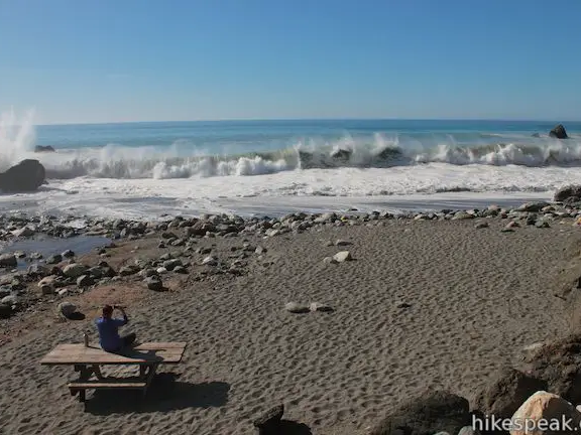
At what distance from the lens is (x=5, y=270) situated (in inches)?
508

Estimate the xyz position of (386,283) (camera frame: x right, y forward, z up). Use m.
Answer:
(1.72, 9.86, -1.18)

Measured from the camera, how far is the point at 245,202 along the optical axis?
2201 cm

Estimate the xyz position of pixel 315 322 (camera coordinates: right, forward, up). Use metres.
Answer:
(0.37, 8.22, -1.57)

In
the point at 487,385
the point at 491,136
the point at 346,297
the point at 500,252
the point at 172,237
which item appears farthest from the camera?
the point at 491,136

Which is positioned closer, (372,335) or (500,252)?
(372,335)

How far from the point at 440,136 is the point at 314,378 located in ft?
145

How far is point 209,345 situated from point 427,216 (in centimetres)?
1034

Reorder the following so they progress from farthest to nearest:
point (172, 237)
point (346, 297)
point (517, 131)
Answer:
point (517, 131), point (172, 237), point (346, 297)

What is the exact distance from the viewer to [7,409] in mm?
6148

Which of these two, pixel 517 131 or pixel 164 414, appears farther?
pixel 517 131

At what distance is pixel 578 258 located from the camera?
10.0 m

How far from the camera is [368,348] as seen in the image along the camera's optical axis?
7.13 m

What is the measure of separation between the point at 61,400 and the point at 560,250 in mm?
9867

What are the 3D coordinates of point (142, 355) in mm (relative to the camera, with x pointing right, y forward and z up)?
(-1672, 6284, -1570)

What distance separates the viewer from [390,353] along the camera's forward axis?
6912 mm

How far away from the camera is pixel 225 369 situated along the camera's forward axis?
6826 millimetres

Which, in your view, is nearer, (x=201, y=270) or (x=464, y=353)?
(x=464, y=353)

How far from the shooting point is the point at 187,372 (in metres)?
6.80

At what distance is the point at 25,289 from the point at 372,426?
8.47m

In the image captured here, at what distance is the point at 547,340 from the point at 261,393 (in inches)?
145

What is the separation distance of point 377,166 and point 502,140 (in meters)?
19.8

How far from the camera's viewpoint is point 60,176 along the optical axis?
32243 mm
